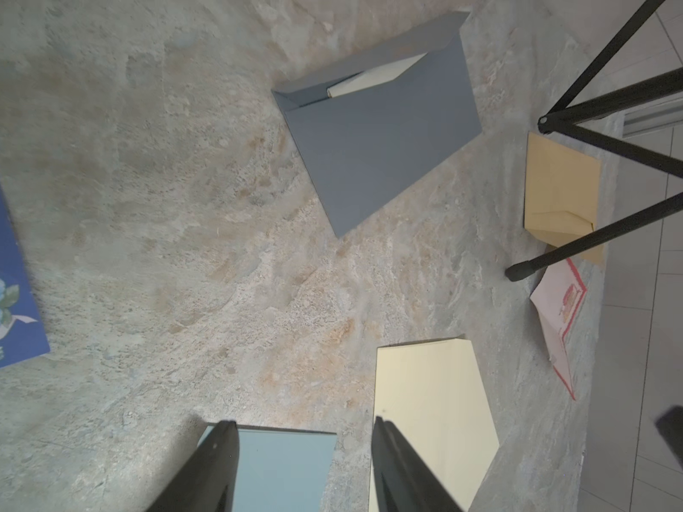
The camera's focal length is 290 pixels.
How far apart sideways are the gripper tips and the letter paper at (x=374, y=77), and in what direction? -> Right: 0.05 meters
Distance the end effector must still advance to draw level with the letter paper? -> 0.21 meters
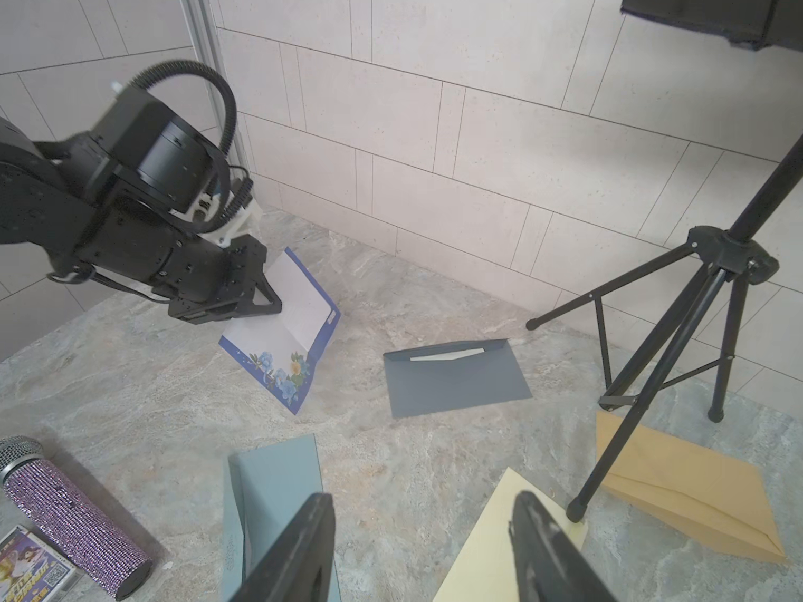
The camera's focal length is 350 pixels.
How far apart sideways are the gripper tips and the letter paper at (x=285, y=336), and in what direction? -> Left: 0.15 meters
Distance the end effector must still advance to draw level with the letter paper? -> 0.27 meters
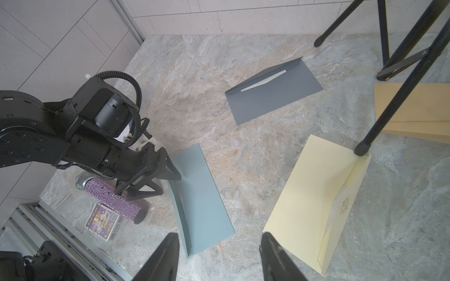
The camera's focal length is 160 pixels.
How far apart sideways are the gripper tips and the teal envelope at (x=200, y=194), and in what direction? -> Left: 0.04 meters
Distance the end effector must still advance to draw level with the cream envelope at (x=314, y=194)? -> 0.18 meters
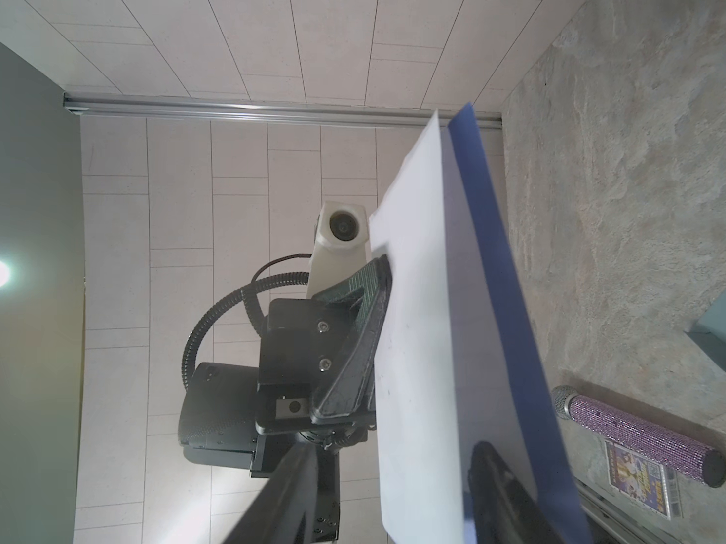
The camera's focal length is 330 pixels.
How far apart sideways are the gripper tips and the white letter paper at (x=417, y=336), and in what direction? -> Right: 0.01 meters
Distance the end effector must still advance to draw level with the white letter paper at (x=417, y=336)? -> 0.04 meters
